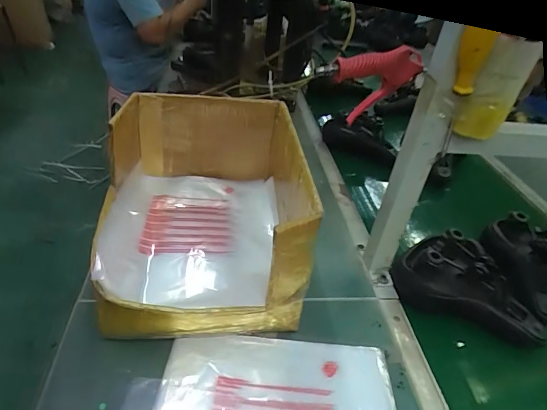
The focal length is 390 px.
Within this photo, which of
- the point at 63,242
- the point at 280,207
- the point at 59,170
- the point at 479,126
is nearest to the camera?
the point at 479,126

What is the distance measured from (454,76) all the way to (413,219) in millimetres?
682

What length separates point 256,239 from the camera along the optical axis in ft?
2.378

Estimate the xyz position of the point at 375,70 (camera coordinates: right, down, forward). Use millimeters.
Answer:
(134, -178, 510)

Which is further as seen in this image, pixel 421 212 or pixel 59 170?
pixel 59 170

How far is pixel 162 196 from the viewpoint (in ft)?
2.611

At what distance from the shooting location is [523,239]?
75.0 cm

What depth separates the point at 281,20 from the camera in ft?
3.602

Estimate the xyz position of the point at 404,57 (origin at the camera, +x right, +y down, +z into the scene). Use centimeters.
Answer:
(16.7, -18.8, 49.1)

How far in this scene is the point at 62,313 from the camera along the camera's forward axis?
1.363 meters

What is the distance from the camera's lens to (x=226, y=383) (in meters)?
0.535

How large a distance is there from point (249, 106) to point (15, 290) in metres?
1.239

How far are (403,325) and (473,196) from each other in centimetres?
56.2

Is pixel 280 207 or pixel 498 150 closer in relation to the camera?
pixel 498 150

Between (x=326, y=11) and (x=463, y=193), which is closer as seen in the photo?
(x=326, y=11)

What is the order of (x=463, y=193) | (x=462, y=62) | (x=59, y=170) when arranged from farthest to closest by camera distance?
(x=59, y=170)
(x=463, y=193)
(x=462, y=62)

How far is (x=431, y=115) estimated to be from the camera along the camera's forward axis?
52.1cm

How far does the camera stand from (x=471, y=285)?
0.674 meters

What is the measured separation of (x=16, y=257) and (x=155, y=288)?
125.0cm

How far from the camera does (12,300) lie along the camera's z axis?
4.591 feet

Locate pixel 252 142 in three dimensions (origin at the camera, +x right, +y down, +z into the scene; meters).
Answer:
(-0.045, -0.135, 0.832)

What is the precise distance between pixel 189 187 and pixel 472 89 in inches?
22.07

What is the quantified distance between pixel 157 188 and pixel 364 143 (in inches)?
21.87
